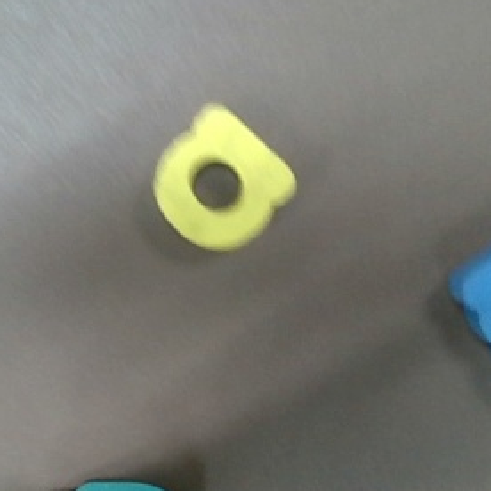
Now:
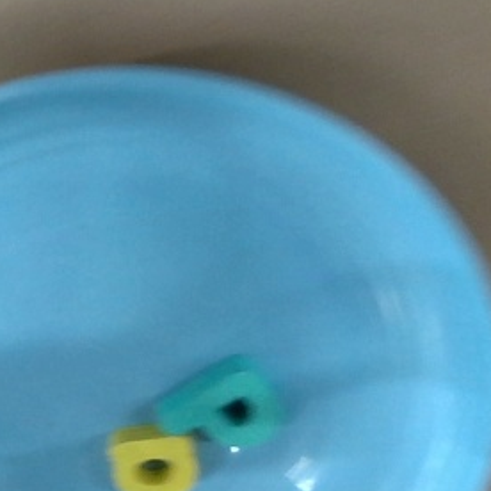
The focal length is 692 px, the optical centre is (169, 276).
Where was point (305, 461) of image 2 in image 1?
out of view
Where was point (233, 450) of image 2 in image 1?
out of view
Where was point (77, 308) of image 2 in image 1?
out of view
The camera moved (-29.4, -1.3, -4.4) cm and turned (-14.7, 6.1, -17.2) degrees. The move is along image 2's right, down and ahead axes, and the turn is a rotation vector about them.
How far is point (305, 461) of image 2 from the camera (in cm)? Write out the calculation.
Match in image 1: out of view, so can't triangulate
Depth ≈ 20.6 cm
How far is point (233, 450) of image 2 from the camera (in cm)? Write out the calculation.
Match in image 1: out of view, so can't triangulate
Depth ≈ 20.5 cm
